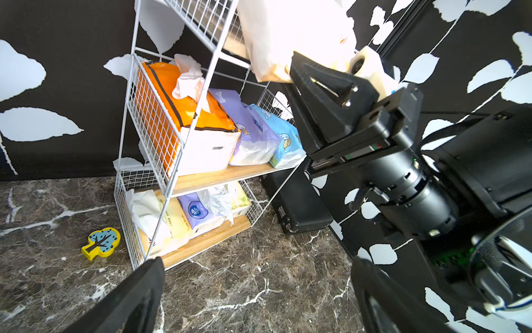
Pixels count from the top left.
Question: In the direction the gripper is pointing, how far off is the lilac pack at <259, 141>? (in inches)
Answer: Estimated 8.8 inches.

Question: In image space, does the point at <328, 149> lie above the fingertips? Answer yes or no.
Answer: Yes.

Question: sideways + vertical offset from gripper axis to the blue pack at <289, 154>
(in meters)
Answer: Shift 0.054 meters right and 0.064 meters down.

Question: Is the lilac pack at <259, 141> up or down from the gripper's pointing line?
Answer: The gripper should go down.

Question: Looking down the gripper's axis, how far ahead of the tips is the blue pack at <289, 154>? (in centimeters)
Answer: Around 26.8 centimeters forward.

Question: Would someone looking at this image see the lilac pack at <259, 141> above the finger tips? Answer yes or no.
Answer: Yes.

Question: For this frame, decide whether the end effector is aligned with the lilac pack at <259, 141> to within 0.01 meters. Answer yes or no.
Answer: No

